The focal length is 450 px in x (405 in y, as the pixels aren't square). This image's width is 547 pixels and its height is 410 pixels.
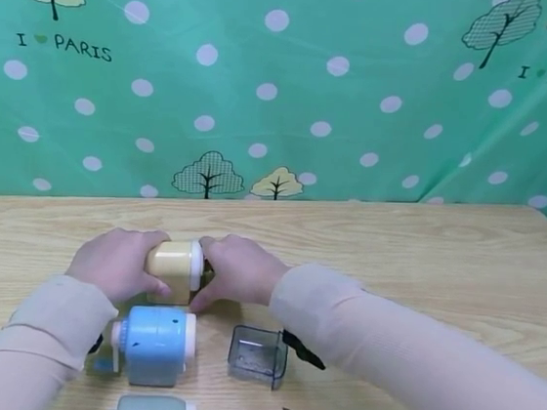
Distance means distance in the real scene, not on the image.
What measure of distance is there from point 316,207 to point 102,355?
386mm

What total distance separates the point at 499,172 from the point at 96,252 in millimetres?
590

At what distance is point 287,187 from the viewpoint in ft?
2.277

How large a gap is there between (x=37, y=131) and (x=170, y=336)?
13.46 inches

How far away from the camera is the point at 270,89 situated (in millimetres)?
555

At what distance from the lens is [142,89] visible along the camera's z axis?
51.4 centimetres

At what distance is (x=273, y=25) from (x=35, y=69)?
0.948ft

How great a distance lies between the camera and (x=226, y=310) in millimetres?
554

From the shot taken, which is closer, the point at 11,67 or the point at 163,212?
the point at 11,67

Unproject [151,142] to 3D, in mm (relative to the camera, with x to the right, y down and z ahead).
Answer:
(-160, -90, 583)

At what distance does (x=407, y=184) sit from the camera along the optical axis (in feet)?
2.366

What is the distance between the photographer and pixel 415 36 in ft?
1.724

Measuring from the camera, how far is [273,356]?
521mm

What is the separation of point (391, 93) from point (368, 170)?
0.137 metres

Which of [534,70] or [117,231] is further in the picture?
[534,70]

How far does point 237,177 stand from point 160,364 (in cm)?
30.9

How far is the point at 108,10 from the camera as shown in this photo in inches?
17.40

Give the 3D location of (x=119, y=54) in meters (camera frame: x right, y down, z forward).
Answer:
(-0.173, -0.188, 0.480)

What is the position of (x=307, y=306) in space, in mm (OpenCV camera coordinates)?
(26, 91, 399)

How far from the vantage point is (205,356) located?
50.5 centimetres
